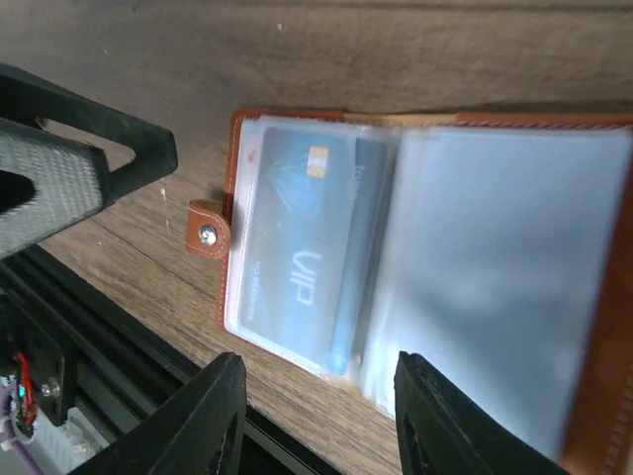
The surface at 30,386 farther than the surface at 495,34 by (centimeters)?
20.0
Depth of the surface at 276,199 from the viewer (centimeters)?
15.3
Distance of the surface at 533,336 from the lens (centimeters)?
10.4
Need to know if the surface at 304,402 is further from the camera than the surface at 93,57. True or false?
false
i need the depth for the surface at 27,266
Give it in centimeters.
32.4
How far apart, point to point, are the surface at 495,34 and the surface at 533,336 (centimeters)?
8.9
Determine the distance from the surface at 27,266 to the surface at 276,199. Give it in centimeters.
28.8
